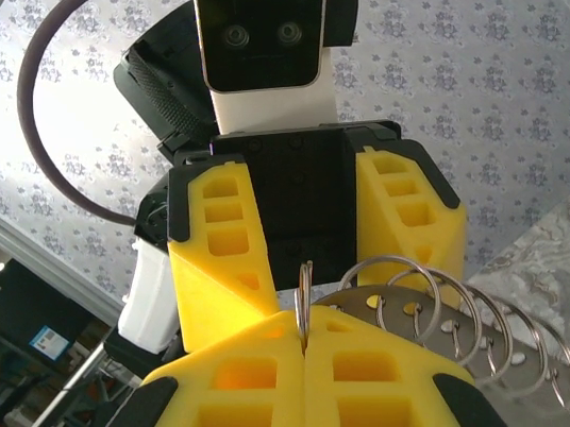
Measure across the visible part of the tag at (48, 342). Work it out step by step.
Physical size ~ 6.8 cm
Edge pixels: (36, 334), (63, 352)
Apparent size = sqrt((63 - 36)**2 + (352 - 334)**2) = 32 px
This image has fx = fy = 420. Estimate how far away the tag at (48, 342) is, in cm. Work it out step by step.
Distance from the camera = focal length * physical size / apparent size = 420 * 6.8 / 32 = 89.2 cm
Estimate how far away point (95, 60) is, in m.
0.72
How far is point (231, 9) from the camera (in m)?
0.14
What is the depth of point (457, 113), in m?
0.74
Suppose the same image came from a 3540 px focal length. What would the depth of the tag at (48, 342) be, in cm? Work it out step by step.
Distance from the camera = focal length * physical size / apparent size = 3540 * 6.8 / 32 = 752.2 cm
